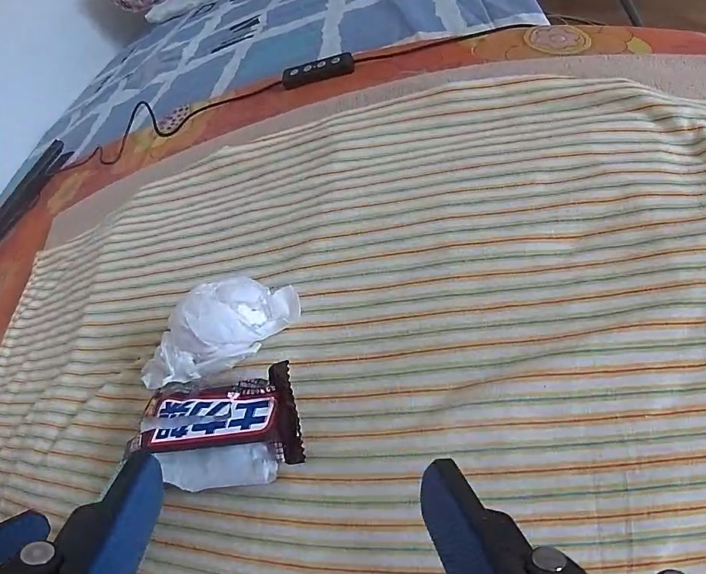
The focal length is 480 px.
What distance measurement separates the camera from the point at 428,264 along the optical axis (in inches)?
8.82

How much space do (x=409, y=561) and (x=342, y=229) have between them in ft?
0.55

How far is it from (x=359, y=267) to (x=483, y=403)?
0.306ft

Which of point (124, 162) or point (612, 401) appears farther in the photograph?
point (124, 162)

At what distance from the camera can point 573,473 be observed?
0.491 ft

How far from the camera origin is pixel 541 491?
150 mm

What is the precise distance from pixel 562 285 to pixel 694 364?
2.70 inches

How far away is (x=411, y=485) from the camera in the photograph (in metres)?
0.17

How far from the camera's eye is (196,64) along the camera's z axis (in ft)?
2.22

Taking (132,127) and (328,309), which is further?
(132,127)

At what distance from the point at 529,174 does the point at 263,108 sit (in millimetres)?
276

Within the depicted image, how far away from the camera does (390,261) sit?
0.23 metres

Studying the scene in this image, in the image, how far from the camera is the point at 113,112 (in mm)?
698

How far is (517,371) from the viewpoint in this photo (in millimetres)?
179

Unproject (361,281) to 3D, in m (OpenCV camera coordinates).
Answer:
(0.004, -0.002, 0.231)

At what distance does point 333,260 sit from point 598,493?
0.540 ft

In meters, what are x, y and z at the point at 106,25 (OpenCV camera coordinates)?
(-0.668, -0.780, 1.089)

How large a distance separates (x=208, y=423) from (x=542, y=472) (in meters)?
0.14

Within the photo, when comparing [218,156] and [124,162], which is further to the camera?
[124,162]

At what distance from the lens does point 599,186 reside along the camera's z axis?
0.712 feet

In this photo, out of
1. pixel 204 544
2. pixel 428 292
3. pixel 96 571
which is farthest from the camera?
pixel 428 292

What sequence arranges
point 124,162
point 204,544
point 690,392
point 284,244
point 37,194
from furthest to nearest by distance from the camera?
point 37,194, point 124,162, point 284,244, point 204,544, point 690,392

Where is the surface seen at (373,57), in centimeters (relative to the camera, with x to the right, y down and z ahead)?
(2.5, -21.3, 40.6)
